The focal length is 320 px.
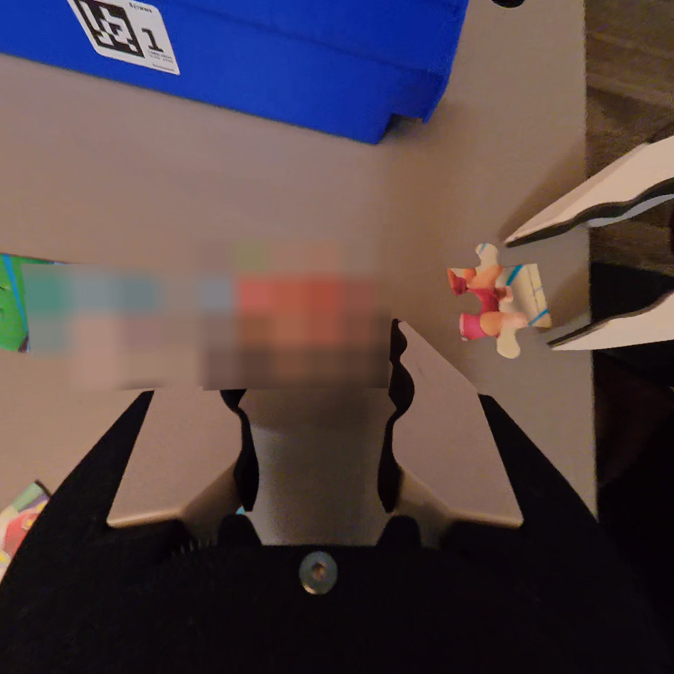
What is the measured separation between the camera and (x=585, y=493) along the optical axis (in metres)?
0.18

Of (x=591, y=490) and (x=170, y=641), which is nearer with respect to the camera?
(x=170, y=641)

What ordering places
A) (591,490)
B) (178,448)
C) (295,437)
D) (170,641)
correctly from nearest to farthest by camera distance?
1. (170,641)
2. (178,448)
3. (295,437)
4. (591,490)

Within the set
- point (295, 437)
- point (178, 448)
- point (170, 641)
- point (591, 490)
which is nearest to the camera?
point (170, 641)

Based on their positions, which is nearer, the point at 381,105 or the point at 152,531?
the point at 152,531

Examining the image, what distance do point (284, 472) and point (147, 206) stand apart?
155 millimetres

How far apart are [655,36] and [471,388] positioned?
2.08 meters

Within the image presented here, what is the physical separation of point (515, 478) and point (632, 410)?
0.31 metres

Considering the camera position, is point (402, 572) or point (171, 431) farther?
point (171, 431)

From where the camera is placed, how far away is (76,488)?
62mm

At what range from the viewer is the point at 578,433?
184mm

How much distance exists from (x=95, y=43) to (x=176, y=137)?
1.88 inches

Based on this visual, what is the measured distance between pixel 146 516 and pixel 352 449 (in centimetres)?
11.5

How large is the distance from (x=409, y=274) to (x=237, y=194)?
0.11 metres

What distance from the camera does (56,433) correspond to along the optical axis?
140 millimetres

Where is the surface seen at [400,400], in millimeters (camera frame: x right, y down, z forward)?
(21, 22, 108)

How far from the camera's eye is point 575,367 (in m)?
0.19

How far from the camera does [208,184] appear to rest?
178 mm

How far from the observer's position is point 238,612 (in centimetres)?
4.3

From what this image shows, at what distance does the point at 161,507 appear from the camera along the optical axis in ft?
0.20

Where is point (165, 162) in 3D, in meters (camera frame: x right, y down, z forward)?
(-0.094, -0.094, 0.176)

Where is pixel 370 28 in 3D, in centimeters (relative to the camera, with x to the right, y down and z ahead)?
(1.3, -12.2, 13.6)

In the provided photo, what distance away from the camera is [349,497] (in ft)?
0.51
